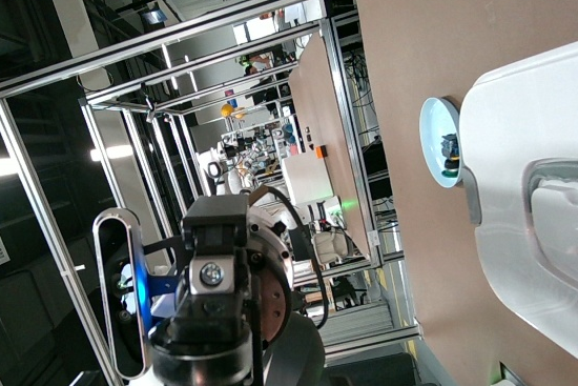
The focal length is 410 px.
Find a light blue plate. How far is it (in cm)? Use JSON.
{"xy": [438, 118], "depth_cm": 79.5}
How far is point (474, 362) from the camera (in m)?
0.980
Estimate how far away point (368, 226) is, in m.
2.233
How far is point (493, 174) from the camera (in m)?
0.379
